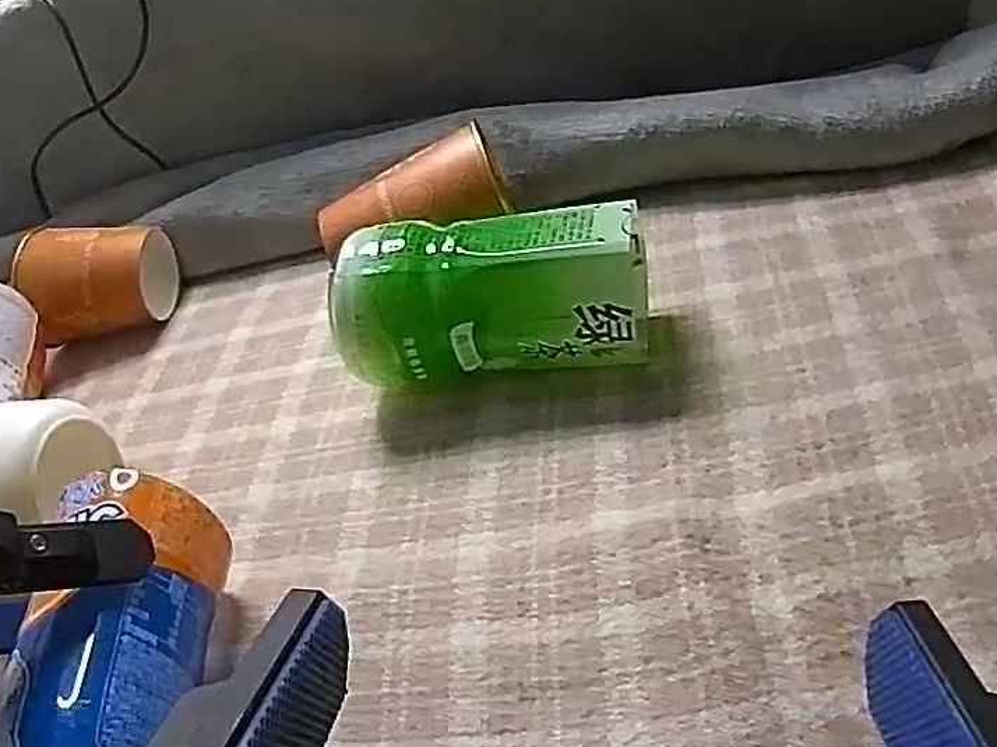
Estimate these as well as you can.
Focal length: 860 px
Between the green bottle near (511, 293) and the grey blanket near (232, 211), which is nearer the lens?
It looks like the green bottle is nearer.
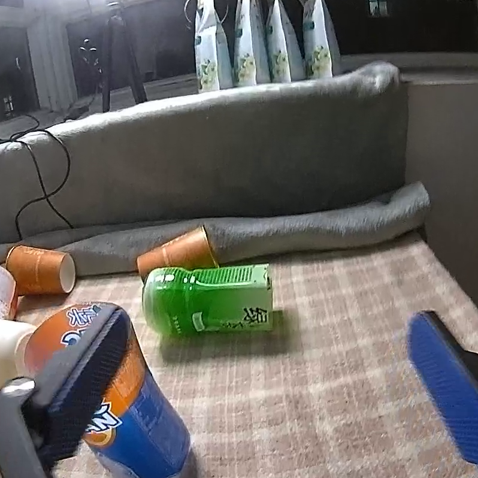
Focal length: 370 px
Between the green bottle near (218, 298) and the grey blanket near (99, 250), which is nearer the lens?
It looks like the green bottle is nearer.
